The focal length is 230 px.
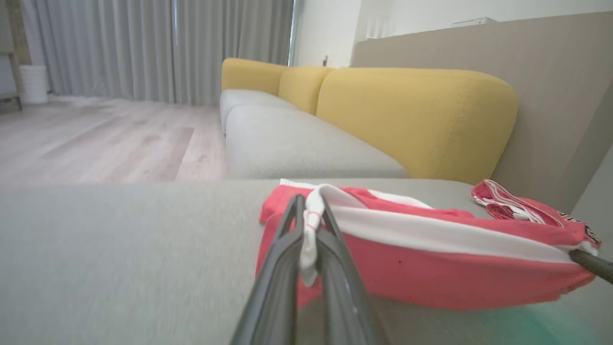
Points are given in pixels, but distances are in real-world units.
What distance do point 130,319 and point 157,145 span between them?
1734 mm

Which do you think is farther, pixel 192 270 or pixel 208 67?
pixel 208 67

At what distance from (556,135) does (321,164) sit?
0.746m

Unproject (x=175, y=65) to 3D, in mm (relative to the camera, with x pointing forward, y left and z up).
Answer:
(3051, 1737, 1563)

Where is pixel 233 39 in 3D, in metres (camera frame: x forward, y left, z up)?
(3.144, 0.987, 1.957)

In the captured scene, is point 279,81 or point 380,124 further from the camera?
point 279,81

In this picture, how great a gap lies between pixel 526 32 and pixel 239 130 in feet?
3.645

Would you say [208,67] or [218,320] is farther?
[208,67]

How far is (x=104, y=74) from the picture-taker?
283.7 centimetres

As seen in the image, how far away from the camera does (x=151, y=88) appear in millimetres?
3066

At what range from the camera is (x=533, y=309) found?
0.246 m

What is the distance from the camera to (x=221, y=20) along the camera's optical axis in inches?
118.51

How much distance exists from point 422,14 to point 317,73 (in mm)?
781

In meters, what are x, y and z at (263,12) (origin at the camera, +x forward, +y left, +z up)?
(3.117, 0.586, 2.313)

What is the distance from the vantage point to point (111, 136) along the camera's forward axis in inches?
64.54

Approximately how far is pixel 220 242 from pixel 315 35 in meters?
2.783

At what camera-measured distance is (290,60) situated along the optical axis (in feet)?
10.936

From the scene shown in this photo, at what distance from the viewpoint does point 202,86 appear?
325.7 centimetres

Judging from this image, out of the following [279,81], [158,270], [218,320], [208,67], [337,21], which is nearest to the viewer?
[218,320]

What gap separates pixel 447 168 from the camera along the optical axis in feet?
2.537

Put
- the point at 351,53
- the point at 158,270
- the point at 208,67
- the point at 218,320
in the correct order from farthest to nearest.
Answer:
the point at 208,67
the point at 351,53
the point at 158,270
the point at 218,320

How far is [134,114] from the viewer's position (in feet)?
7.589

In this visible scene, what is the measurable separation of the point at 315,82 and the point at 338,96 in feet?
1.332
